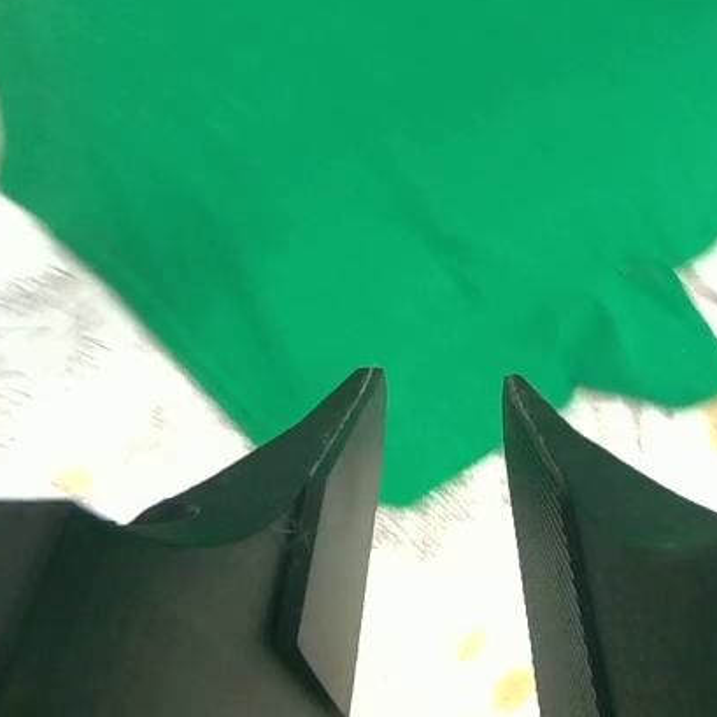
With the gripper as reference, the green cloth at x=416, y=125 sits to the left.
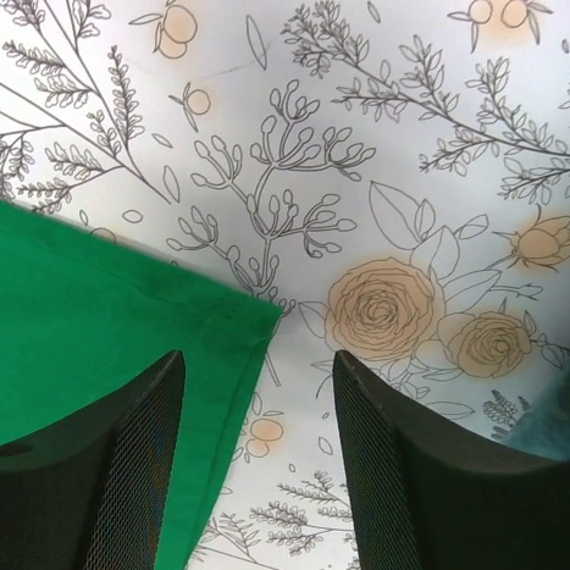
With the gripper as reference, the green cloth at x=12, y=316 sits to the left.
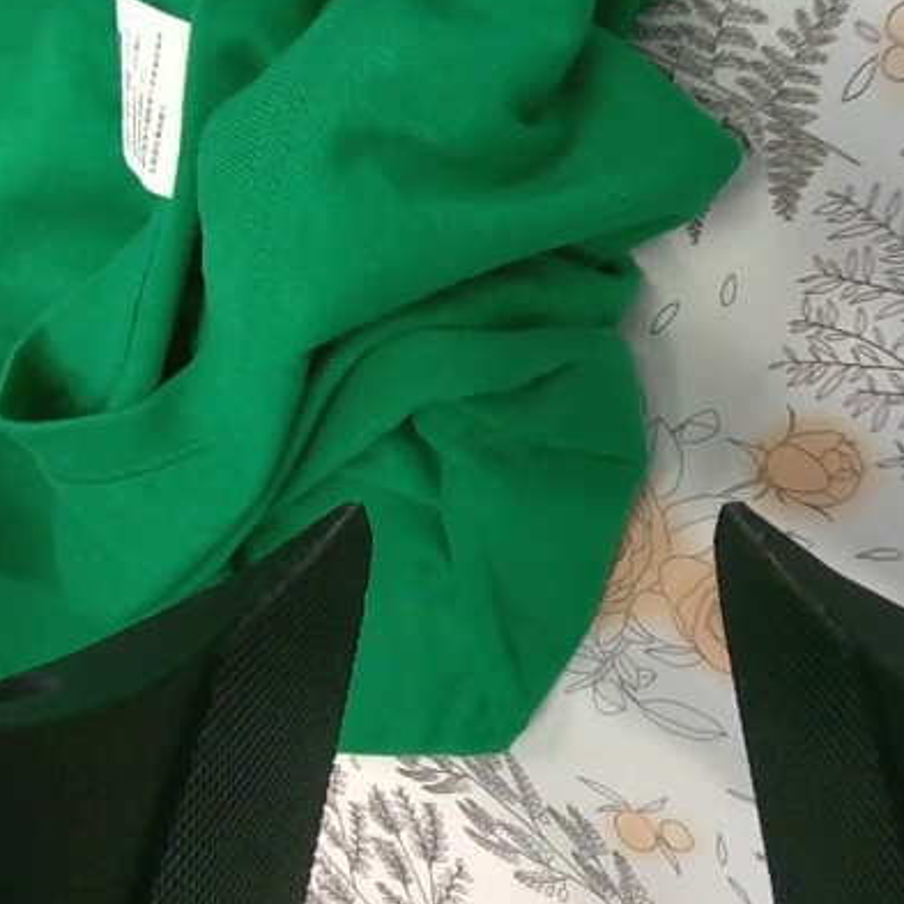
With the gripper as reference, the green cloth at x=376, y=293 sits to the left.
